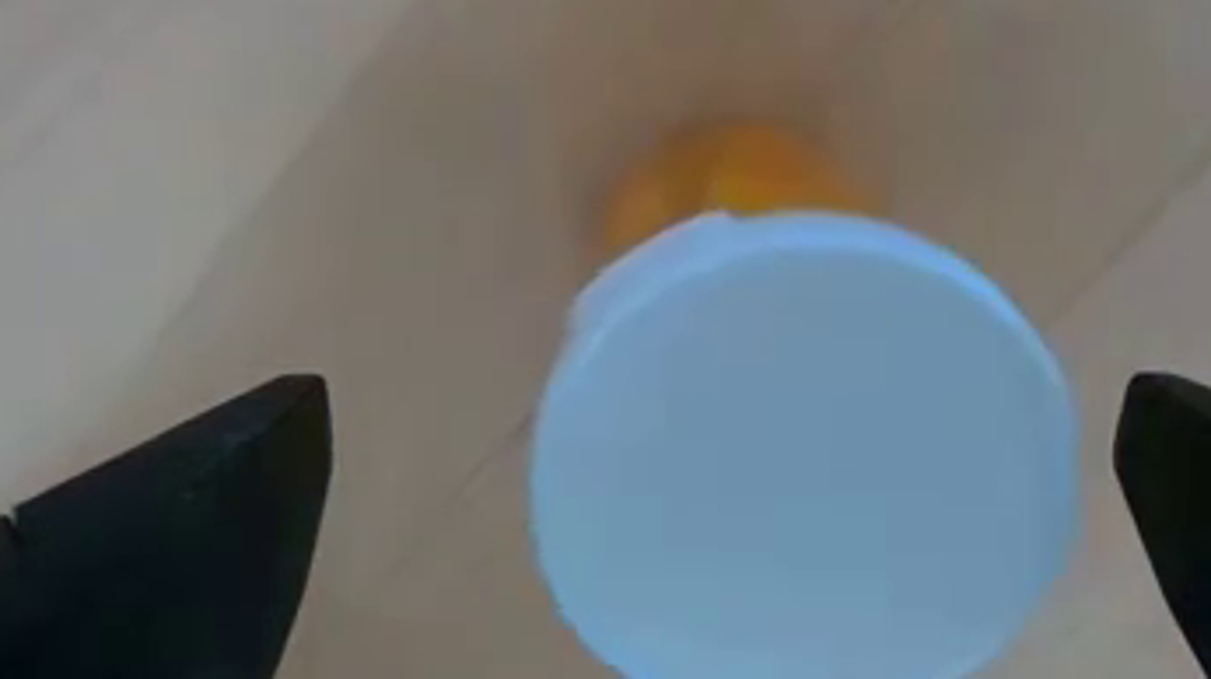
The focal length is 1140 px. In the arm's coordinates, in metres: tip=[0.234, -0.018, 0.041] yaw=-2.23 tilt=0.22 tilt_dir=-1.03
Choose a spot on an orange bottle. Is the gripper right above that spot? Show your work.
Orange bottle: at (799, 442)
Spot straight below the gripper: (719, 439)
Error right in the image ≈ 0.004 m
Error up in the image ≈ 0.005 m
Image right, in the arm's axes = (cos(yaw), sin(yaw)) = (cos(-2.23), sin(-2.23)) = (-0.612, -0.790)
Image up, in the arm's axes = (-sin(yaw), cos(yaw)) = (0.790, -0.612)
Move = error right × image right + error up × image up = 0.004 × (-0.612, -0.790) + 0.005 × (0.790, -0.612) = (0.002, -0.006) m
Target = tip + move = (0.234, -0.018) + (0.002, -0.006) = (0.236, -0.024) m
Length of the move = √(0.002² + (-0.006)²) = 0.006 m
Lined up (within 0.02 m)? 0.006 < 0.02, so yes
